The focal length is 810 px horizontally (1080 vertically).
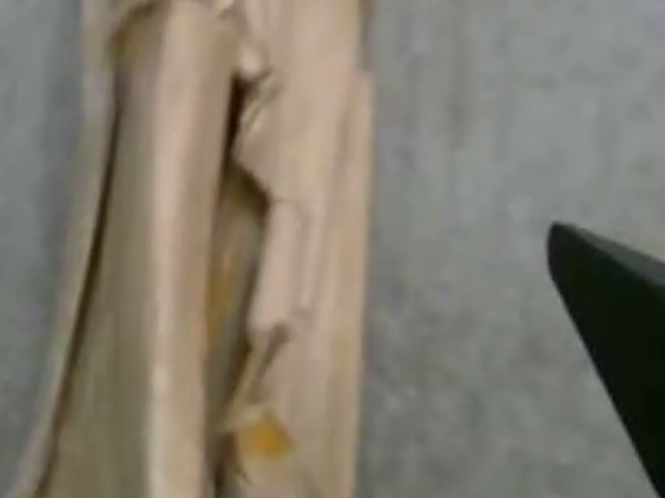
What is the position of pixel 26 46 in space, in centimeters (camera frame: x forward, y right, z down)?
(18.8, -7.5, -3.8)

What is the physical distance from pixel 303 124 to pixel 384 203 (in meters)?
0.035

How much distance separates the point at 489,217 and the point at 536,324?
0.063ft

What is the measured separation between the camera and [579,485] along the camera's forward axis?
174mm

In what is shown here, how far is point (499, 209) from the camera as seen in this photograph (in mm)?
186

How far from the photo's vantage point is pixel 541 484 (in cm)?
17.3

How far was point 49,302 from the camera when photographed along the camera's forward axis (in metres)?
0.173

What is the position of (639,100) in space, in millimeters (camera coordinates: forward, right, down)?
(195, 67, -25)

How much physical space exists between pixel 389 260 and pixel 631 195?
53 millimetres

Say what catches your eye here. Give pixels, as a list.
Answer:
- paper scrap [218, 288]

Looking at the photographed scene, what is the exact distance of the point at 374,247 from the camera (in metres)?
0.182

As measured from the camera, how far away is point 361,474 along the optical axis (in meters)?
0.170

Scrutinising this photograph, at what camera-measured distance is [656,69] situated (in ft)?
0.647

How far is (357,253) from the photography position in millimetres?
169
